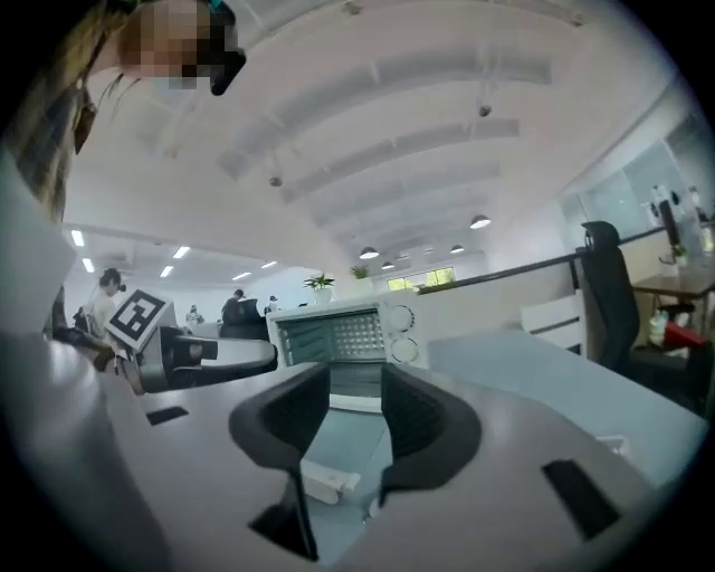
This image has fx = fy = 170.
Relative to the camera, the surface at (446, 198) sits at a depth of 3.88 m.
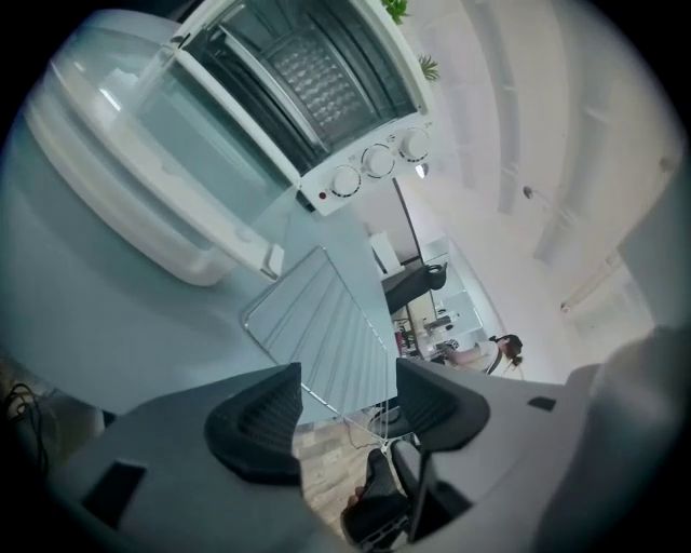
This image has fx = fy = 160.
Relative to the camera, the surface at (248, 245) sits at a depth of 0.08 m.
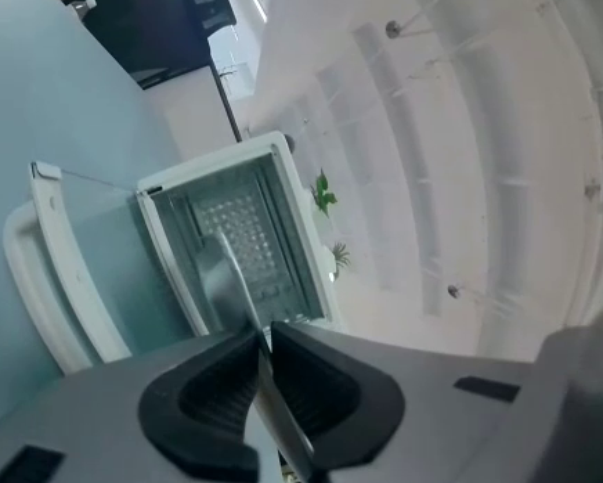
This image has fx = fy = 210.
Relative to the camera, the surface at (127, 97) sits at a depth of 0.29 m.
